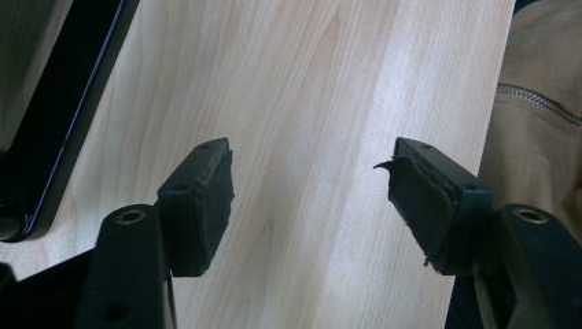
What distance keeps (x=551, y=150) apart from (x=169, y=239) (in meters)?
0.243

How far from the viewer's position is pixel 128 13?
7.40 inches

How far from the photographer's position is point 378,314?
187 mm

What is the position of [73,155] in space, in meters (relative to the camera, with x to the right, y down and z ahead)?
(-0.131, -0.006, 0.178)

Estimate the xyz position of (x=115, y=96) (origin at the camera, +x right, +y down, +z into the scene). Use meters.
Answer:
(-0.110, -0.043, 0.186)

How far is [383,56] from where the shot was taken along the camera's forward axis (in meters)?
0.203

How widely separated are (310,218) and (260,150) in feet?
0.178

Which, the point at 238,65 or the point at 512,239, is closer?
the point at 512,239

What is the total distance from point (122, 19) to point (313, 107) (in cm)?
13.2

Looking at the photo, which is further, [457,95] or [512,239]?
[457,95]

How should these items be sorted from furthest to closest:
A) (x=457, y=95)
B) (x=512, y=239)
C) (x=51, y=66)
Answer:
(x=457, y=95) → (x=51, y=66) → (x=512, y=239)

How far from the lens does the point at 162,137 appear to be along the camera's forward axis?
0.612 ft

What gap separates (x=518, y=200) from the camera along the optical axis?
0.197m

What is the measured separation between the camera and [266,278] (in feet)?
0.601

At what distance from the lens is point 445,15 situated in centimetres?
21.0

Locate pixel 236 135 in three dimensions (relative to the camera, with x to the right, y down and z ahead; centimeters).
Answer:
(-3.5, -1.9, 19.0)

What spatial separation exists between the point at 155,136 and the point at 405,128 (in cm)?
16.2

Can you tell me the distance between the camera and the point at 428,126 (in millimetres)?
201

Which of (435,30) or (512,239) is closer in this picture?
(512,239)

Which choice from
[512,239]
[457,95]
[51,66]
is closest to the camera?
[512,239]

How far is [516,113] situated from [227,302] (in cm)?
23.3

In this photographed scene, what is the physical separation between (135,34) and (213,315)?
0.601 feet

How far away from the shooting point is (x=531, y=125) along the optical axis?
0.671 ft
